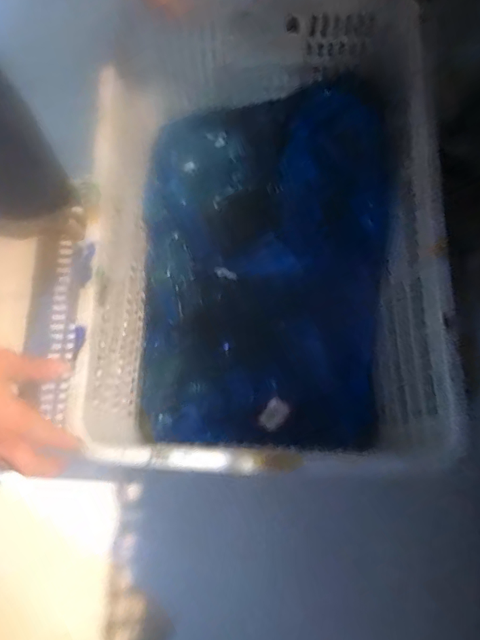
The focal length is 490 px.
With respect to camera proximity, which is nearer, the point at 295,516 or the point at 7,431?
the point at 7,431

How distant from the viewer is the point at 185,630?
0.75 metres

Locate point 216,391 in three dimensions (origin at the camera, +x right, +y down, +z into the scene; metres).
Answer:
(-0.037, 0.109, 0.751)

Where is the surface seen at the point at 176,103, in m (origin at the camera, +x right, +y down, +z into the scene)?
(-0.110, -0.367, 0.836)

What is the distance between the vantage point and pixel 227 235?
725mm

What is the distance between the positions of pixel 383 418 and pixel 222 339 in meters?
0.27

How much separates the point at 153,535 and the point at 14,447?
0.48 metres

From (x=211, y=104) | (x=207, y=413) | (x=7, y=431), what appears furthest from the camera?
(x=211, y=104)

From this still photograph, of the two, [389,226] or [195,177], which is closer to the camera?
[389,226]

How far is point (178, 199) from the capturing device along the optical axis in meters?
0.77

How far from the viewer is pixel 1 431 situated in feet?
1.24

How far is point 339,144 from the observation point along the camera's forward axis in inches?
27.64

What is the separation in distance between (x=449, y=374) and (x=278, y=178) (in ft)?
1.20

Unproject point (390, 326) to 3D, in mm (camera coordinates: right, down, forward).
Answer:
(210, 9, 712)

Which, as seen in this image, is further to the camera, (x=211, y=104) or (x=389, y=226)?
(x=211, y=104)

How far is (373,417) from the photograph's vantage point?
75.1 centimetres

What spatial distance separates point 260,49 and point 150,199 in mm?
286

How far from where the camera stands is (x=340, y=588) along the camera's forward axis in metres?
0.79

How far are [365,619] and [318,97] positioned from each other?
796mm

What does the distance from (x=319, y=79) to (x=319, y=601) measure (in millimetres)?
803

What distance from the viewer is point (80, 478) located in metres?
0.81

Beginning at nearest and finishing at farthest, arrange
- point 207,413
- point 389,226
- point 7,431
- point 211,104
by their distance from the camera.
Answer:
point 7,431, point 389,226, point 207,413, point 211,104

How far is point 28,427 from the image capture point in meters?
0.39
